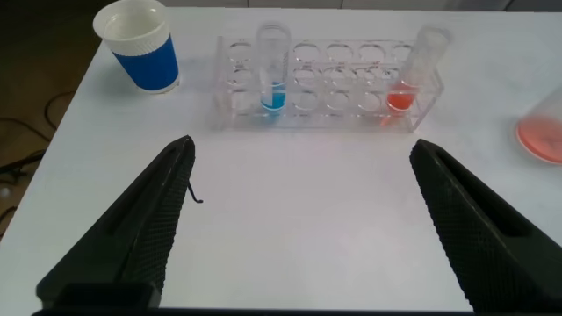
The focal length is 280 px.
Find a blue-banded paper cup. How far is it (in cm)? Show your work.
Position in the image: (132, 25)
Edges: (113, 52), (171, 40)
Apparent size = √((171 - 113)² + (52 - 40)²) = 59 px
Real size ≈ 6.4 cm
Depth = focal length × real size / apparent size = 280 × 6.4 / 59 = 30.4 cm
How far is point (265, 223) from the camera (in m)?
0.287
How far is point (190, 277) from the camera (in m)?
0.261
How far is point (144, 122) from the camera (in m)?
0.349
